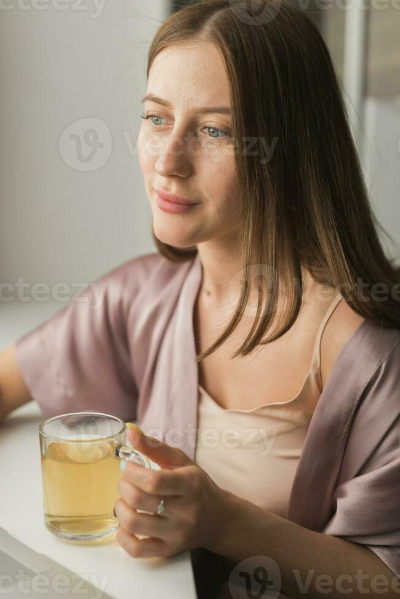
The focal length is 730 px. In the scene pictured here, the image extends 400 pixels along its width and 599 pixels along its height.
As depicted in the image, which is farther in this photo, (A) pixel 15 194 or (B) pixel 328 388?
(A) pixel 15 194

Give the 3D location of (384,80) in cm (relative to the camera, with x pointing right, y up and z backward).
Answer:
(43, 52, -171)

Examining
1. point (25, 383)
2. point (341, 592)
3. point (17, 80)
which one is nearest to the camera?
point (341, 592)

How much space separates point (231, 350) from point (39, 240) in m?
0.91

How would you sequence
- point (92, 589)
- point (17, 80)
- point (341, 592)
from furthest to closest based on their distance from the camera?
point (17, 80) → point (341, 592) → point (92, 589)

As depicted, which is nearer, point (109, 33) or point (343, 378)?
point (343, 378)

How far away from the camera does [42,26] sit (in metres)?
1.58

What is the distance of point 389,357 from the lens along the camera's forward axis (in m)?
0.79

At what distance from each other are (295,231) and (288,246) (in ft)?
0.06

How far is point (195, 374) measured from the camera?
917 mm

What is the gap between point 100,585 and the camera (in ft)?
2.08

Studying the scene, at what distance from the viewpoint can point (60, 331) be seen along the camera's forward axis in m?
1.05

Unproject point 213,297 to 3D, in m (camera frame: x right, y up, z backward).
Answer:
(0.02, 0.00, -0.97)

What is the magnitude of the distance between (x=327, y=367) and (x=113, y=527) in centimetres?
30

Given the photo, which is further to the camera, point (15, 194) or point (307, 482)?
point (15, 194)

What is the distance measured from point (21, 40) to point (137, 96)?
0.90 feet

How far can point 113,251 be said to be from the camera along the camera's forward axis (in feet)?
5.72

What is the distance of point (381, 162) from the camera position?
5.54 feet

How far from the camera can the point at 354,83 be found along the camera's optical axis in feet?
5.60

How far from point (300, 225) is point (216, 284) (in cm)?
17

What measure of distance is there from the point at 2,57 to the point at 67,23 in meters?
0.16

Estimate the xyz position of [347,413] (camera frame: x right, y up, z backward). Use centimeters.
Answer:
(16, -13, -80)

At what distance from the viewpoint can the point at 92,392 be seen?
1043 millimetres
